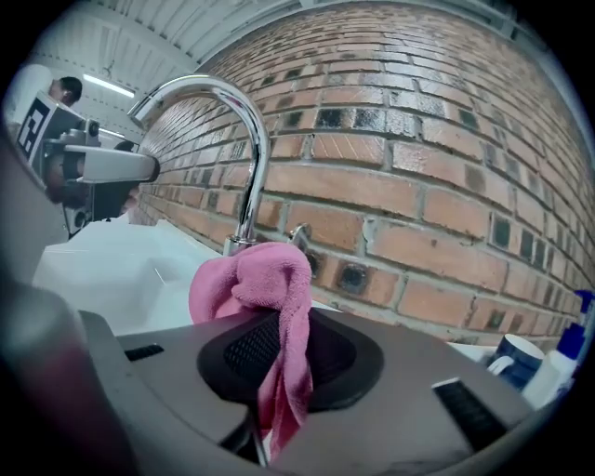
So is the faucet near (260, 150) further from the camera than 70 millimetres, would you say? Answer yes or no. yes
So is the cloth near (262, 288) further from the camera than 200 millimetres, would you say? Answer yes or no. no
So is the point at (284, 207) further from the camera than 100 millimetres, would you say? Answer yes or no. yes
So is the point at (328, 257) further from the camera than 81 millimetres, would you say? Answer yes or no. yes
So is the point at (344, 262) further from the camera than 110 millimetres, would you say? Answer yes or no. yes
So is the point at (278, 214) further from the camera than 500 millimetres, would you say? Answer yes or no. no
